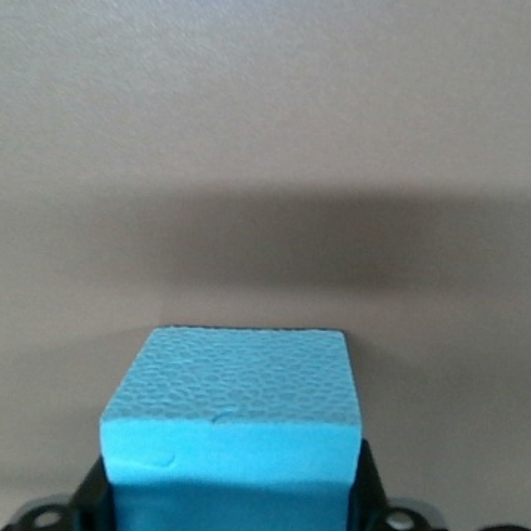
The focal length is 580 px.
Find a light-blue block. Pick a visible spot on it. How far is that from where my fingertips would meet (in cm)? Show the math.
Where the fingertips would meet: pixel (243, 467), depth ≈ 16.4 cm
Light-blue block: pixel (229, 427), depth ≈ 12.9 cm
Forward = object depth - fingertip depth = 12.9 - 16.4 = -3.5 cm
Right of the fingertips ≈ -0.1 cm
Down from the fingertips ≈ -2.2 cm
Distance = sqrt(forward^2 + right^2 + down^2) = sqrt((-3.5)^2 + (-0.1)^2 + (-2.2)^2) = 4.1 cm
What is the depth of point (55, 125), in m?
0.168
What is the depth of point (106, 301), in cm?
18.2
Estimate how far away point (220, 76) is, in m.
0.164
